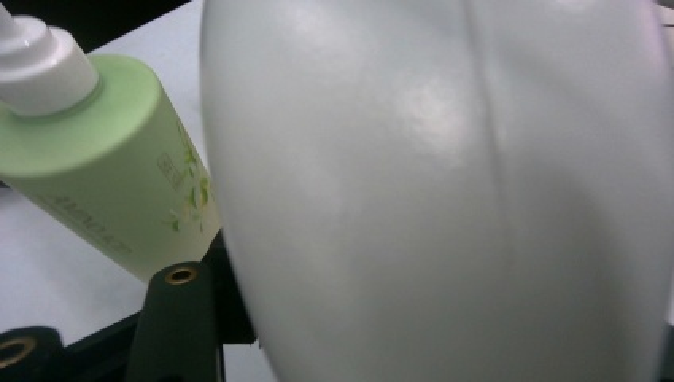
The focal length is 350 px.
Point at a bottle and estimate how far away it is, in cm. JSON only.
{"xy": [102, 163], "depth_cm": 14.3}
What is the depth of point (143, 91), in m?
0.16
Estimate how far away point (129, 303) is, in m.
0.29
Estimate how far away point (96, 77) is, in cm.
14.7
